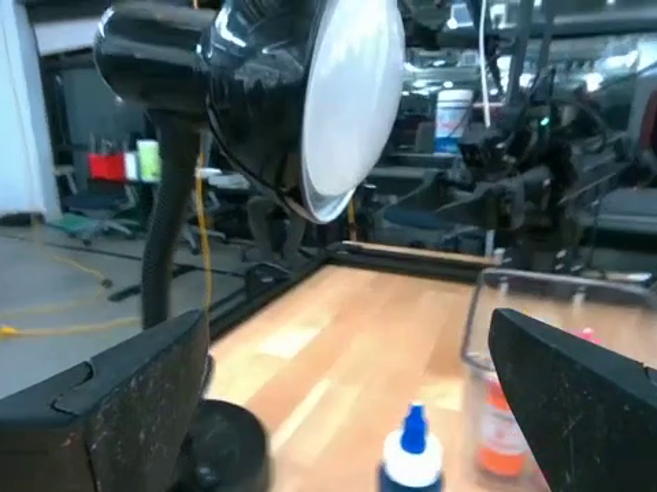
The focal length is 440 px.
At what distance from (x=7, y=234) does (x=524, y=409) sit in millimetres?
4041

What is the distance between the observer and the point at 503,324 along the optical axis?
4.05 inches

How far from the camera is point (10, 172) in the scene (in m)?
3.308

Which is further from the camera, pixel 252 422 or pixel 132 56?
pixel 252 422

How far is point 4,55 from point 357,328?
3878 millimetres

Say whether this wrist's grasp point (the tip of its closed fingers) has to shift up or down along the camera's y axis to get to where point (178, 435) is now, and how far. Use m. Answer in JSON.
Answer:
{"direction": "down", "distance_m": 0.018}

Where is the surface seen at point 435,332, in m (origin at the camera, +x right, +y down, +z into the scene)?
(0.133, 0.108, 0.555)

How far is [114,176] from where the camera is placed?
2.614m

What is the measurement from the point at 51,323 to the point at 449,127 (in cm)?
191.0

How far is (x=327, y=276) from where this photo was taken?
76.1 cm

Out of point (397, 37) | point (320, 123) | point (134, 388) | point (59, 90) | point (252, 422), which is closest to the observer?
point (134, 388)

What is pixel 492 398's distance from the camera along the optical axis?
0.308 m

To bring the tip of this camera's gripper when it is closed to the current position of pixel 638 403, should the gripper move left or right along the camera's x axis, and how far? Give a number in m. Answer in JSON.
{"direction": "right", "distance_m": 0.039}

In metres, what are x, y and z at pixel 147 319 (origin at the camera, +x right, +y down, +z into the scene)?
(-0.128, 0.052, 0.308)

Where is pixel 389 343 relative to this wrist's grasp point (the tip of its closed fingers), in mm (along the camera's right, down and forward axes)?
(66, 96, 417)

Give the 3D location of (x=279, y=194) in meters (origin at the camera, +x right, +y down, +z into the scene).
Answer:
(-0.022, -0.023, 0.203)

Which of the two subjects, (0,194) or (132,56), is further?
(0,194)

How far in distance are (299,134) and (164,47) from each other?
9.9cm

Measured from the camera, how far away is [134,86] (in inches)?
9.06

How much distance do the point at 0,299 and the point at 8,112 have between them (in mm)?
1810

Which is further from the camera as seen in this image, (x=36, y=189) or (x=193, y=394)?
(x=36, y=189)

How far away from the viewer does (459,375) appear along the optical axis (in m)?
0.460

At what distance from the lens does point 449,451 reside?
0.352 metres

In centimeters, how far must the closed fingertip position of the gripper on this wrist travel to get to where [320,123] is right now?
10.3

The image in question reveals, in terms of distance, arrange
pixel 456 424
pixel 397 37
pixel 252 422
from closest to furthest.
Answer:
pixel 397 37
pixel 252 422
pixel 456 424

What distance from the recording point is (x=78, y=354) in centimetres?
172.8

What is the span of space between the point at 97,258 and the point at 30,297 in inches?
25.30
